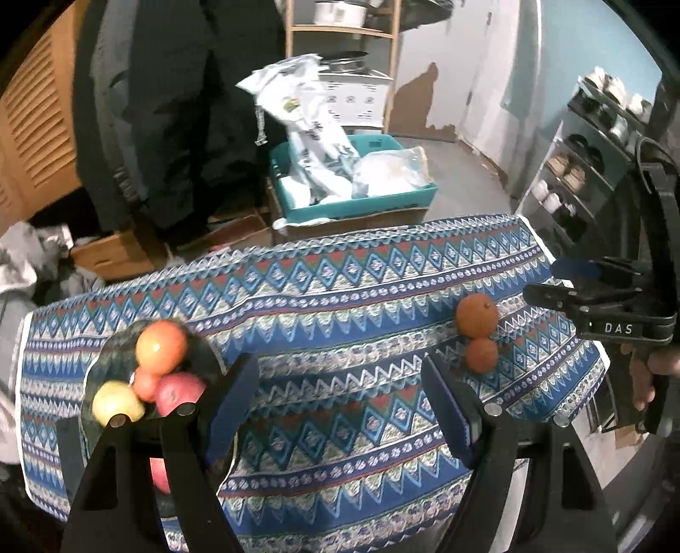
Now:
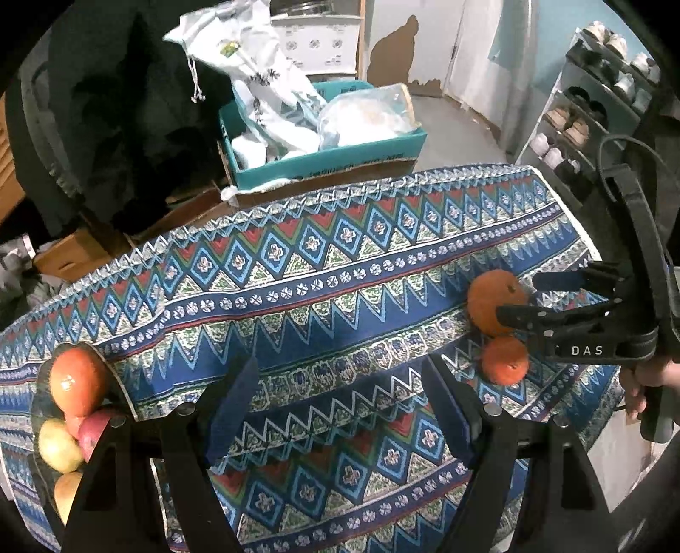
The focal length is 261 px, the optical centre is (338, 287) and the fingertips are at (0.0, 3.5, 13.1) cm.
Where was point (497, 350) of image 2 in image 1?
[478, 349]
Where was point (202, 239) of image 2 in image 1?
[274, 257]
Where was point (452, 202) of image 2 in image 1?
[451, 245]
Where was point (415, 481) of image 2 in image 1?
[393, 443]
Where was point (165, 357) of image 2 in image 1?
[243, 335]
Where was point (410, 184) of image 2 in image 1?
[421, 231]
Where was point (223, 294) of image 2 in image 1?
[291, 296]
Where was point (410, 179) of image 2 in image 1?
[421, 227]
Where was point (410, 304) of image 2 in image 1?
[416, 314]
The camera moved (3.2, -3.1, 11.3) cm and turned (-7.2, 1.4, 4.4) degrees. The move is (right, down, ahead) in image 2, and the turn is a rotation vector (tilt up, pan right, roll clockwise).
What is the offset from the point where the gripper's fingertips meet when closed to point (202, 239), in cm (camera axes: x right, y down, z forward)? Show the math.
Same point in image 1: (274, 257)
Lens distortion: too large to triangulate
Estimated depth ≈ 22.9 cm
Right of the camera ≈ -13.4 cm
Down from the camera ≈ -4.7 cm
From the fingertips = (right, down, depth) − fingertips = (-13.4, -4.7, 22.9) − (0.0, 3.5, 13.1) = (-13.4, -8.2, 9.8) cm
Is that point where the fingertips would close? no
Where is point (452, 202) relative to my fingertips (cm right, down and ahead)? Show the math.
Same point in image 1: (451, 245)
Lens distortion: too large to triangulate
Estimated depth ≈ 29.3 cm
Right of the camera ≈ 14.3 cm
Down from the camera ≈ -10.6 cm
From the fingertips = (right, down, depth) − fingertips = (14.3, -10.6, 29.3) − (0.0, 3.5, 13.1) = (14.3, -14.1, 16.2) cm
Is that point where the fingertips would close? no
